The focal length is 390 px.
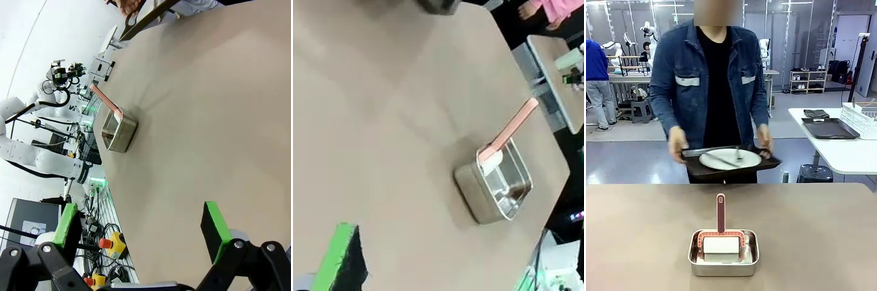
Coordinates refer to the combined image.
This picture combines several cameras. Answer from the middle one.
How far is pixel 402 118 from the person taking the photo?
1.934ft

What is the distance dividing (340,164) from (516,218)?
424 mm

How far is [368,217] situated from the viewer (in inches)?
18.01

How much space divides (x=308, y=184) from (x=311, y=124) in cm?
7.5

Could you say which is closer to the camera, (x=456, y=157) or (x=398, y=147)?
(x=398, y=147)

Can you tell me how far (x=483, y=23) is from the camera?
1099 millimetres

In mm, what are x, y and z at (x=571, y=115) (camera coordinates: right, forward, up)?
(722, 2058, 158)

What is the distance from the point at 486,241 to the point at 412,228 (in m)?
0.183

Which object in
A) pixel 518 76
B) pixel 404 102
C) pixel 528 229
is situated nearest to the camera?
pixel 404 102

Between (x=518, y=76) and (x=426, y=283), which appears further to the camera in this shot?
(x=518, y=76)

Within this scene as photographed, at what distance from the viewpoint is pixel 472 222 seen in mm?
634

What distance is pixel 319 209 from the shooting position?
0.405 metres

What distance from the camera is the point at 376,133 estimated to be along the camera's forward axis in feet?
1.733

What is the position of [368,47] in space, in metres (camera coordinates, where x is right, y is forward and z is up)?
(-0.110, 0.591, 0.150)

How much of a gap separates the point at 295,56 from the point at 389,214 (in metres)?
0.227

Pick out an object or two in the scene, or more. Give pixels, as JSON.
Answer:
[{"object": "pan", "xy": [493, 187]}]

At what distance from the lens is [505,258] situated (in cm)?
66.8

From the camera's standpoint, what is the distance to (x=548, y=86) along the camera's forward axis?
199.2cm
